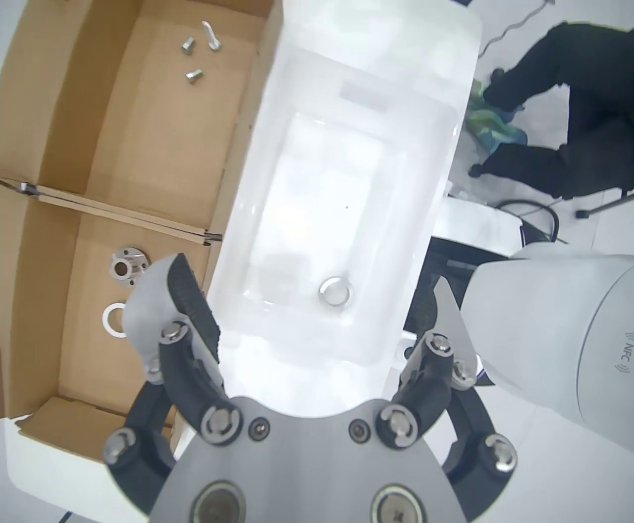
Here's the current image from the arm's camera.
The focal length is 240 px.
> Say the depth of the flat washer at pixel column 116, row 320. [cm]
33.2
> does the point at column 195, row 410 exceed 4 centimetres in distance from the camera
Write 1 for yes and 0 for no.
1
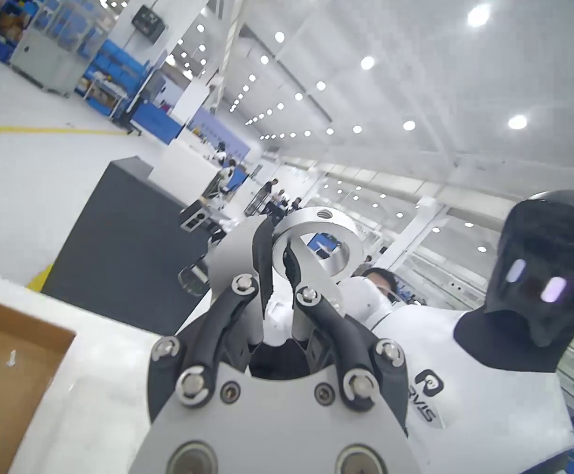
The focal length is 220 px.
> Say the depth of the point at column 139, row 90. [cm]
475.3
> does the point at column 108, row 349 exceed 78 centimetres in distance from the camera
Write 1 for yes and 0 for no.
0
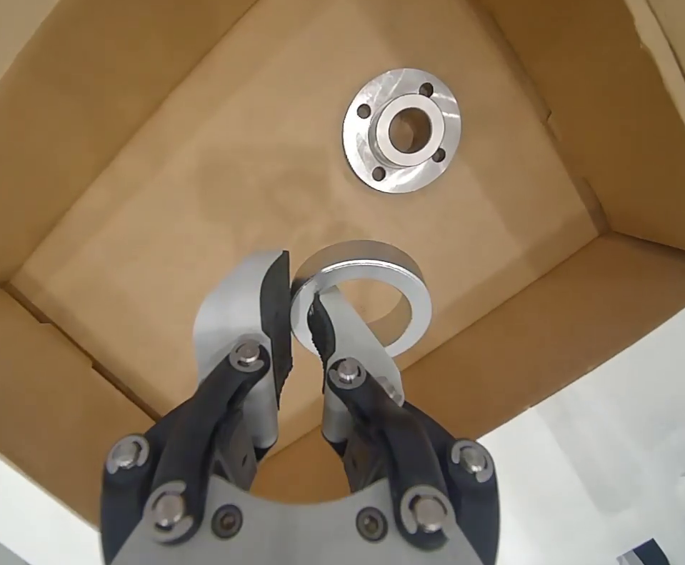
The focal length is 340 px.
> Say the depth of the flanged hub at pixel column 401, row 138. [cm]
16.8
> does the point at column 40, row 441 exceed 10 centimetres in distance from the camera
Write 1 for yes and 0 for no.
1
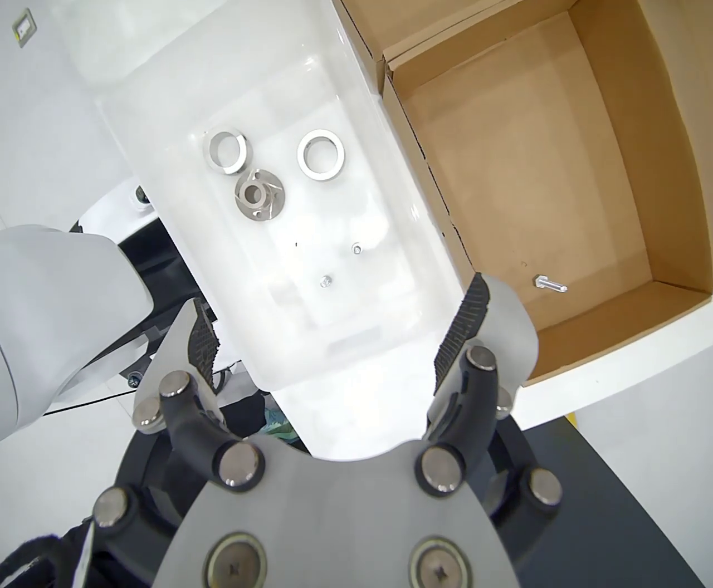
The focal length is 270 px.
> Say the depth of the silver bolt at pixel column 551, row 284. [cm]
27.5
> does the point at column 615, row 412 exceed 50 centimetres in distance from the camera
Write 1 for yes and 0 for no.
1
